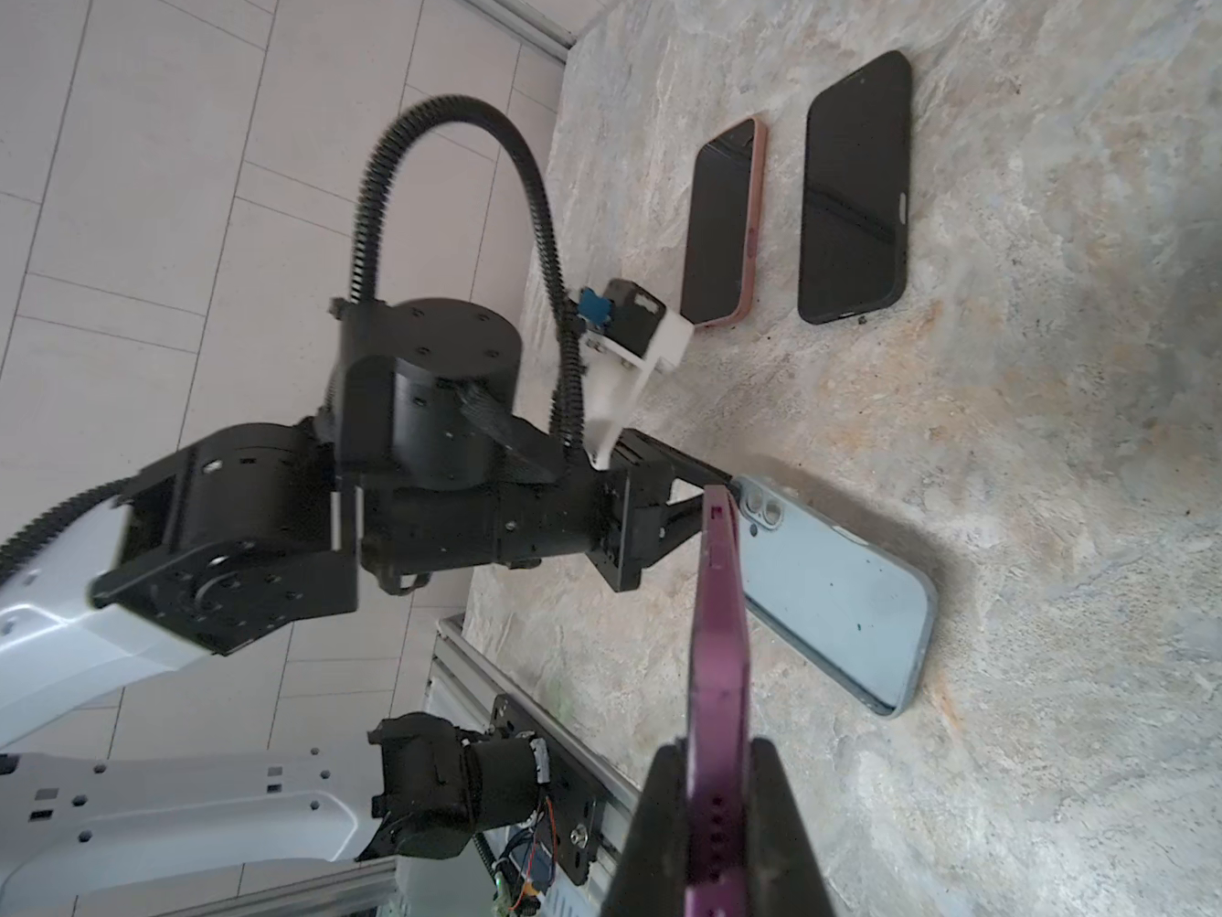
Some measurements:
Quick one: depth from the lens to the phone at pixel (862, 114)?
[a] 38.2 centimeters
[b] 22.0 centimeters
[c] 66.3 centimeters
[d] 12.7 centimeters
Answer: [a] 38.2 centimeters
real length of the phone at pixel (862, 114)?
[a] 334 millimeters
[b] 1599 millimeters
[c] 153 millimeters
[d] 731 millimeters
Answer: [c] 153 millimeters
